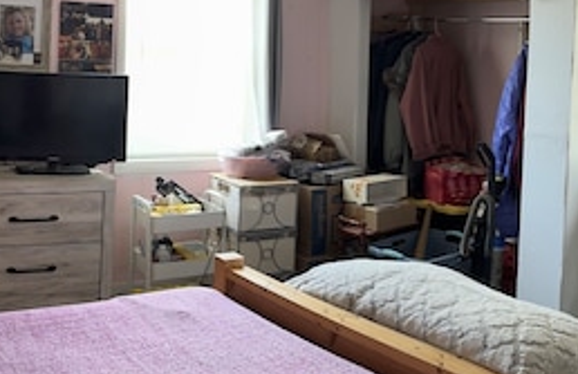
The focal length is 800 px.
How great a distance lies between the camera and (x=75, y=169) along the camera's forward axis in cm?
369

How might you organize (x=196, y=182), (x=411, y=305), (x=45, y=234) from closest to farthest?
(x=411, y=305)
(x=45, y=234)
(x=196, y=182)

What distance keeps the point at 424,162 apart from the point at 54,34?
2306 mm

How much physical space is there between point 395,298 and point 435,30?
326 centimetres

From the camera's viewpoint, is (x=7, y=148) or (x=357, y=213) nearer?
(x=7, y=148)

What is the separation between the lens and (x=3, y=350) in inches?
77.1

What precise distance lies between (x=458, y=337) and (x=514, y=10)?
11.1 ft

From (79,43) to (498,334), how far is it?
8.87 ft

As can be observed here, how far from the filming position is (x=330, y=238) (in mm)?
4368

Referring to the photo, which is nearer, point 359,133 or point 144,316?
point 144,316

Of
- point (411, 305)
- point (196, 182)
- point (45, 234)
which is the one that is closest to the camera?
point (411, 305)

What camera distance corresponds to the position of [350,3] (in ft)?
15.4

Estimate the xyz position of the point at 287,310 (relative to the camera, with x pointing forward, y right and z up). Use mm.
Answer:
(2319, -9, -353)

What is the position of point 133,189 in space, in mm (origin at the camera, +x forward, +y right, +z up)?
(4115, -820, -10)

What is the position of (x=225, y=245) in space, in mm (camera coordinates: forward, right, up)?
(4033, -330, -292)

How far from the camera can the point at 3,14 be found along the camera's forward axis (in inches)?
144

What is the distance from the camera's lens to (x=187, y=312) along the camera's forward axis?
2.28 meters

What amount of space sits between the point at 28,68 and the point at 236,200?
3.97 feet

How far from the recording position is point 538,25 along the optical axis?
3.80m

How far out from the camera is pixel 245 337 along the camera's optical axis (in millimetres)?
2129

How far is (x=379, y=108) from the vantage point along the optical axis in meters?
4.94

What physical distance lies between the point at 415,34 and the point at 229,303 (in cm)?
300

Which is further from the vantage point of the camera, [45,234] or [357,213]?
[357,213]
